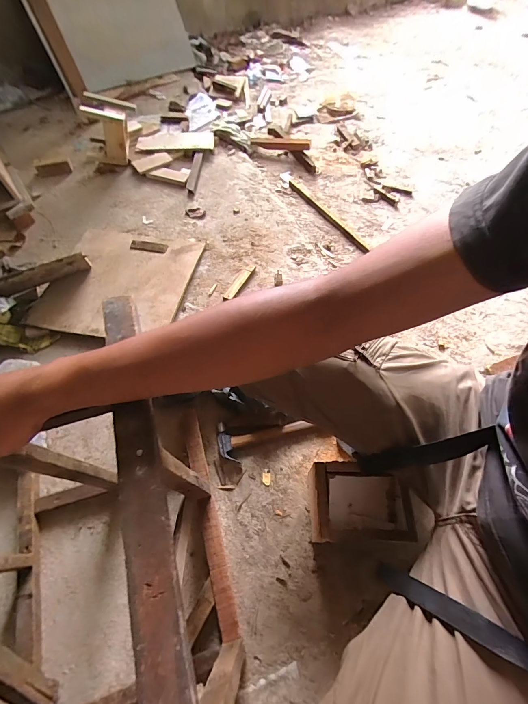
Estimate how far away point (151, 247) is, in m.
0.961
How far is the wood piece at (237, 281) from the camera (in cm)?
89.7
